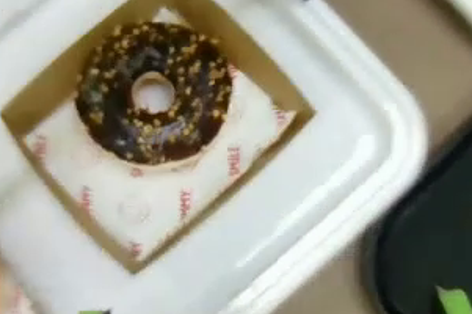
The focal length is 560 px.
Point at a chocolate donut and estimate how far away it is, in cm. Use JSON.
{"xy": [170, 52], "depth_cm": 32.9}
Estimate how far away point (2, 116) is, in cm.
32.3
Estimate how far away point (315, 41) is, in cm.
34.9
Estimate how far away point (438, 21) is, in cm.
38.1
